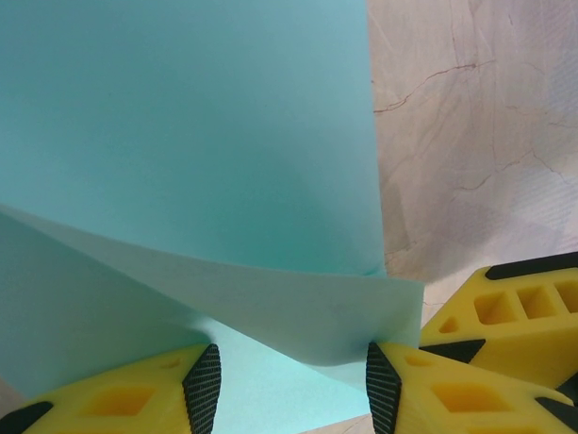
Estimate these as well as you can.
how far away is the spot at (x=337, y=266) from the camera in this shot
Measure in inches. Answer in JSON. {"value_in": 4.3}
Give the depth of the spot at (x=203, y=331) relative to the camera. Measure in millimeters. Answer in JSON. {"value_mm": 85}
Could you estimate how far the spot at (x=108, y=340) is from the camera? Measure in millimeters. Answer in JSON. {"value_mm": 72}
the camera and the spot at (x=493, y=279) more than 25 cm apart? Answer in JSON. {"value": false}
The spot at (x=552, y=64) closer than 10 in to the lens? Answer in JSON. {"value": true}
